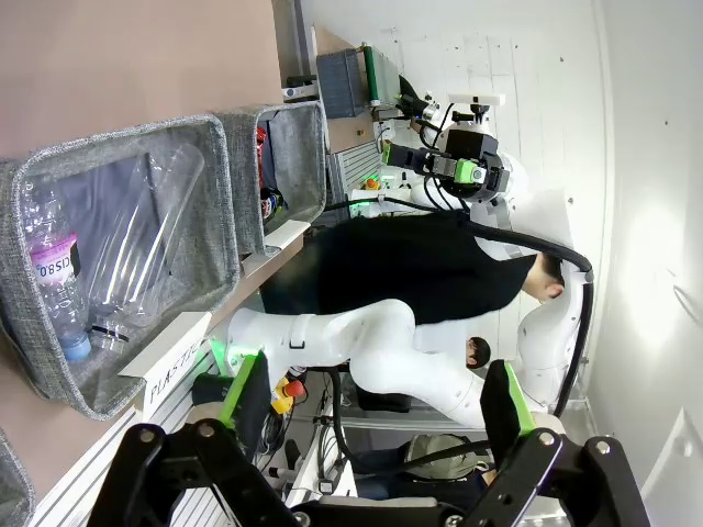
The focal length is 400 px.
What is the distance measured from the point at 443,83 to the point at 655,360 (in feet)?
10.094

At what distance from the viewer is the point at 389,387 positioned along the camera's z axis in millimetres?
742

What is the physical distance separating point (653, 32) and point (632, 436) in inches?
140.20

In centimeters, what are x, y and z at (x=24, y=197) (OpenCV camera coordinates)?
(-31.2, -8.1, 26.8)

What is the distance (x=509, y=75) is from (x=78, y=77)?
3.618m

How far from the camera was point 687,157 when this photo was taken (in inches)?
80.39

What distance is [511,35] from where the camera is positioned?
2917mm

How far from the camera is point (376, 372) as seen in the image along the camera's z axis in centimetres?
72.8

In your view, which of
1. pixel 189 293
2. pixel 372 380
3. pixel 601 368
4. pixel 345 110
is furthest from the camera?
pixel 601 368

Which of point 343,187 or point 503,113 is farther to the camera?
point 503,113

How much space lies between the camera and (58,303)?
300 mm

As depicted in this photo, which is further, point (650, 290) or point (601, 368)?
point (601, 368)

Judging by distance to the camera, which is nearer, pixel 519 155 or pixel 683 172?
pixel 683 172

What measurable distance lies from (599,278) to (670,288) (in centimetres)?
111.0

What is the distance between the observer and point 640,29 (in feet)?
7.217

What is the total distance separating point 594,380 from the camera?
3.842 meters

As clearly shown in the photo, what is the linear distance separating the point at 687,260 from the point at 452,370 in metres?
2.643

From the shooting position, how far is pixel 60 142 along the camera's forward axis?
0.315 m

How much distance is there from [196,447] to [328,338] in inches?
28.29

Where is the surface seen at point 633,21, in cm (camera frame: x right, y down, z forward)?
(235.9, -226.5, 226.0)

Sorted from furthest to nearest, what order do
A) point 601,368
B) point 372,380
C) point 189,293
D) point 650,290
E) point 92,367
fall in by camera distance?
point 601,368, point 650,290, point 372,380, point 189,293, point 92,367

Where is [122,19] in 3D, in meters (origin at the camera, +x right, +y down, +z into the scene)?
(-0.313, -0.350, 0.371)

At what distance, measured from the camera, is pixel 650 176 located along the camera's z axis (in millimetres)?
2579
